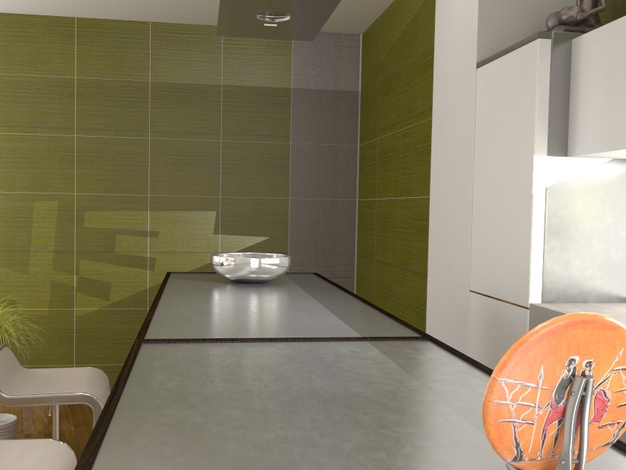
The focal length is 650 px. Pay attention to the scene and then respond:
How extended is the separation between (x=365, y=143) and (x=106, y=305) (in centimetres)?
225

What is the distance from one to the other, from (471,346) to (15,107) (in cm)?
354

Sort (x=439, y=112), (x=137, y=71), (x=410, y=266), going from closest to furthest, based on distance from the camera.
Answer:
(x=439, y=112) → (x=410, y=266) → (x=137, y=71)

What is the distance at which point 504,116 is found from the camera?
8.76 ft

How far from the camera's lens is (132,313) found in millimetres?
4768

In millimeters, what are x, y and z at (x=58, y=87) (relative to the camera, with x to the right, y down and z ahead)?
(-1818, -1055, 4609)

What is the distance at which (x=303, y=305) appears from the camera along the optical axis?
6.41ft

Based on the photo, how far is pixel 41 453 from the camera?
5.74 ft

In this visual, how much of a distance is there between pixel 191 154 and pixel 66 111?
93cm

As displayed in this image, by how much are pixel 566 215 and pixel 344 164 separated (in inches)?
105

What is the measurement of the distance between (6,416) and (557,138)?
10.7ft

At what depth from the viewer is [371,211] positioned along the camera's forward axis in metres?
4.64

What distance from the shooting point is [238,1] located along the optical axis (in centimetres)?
179

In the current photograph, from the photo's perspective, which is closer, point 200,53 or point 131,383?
point 131,383

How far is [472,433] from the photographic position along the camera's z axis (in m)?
0.86

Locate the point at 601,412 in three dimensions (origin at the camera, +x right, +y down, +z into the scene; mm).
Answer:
(293, 181, 670)

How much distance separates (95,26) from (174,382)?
4194 mm

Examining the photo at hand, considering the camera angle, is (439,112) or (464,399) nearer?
(464,399)

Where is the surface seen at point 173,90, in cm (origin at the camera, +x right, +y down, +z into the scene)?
(-102, -106, 475)

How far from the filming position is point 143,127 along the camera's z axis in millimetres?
4728

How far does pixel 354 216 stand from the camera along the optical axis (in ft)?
16.5

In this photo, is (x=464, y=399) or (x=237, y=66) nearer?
(x=464, y=399)

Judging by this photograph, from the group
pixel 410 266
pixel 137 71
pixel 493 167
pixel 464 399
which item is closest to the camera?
pixel 464 399
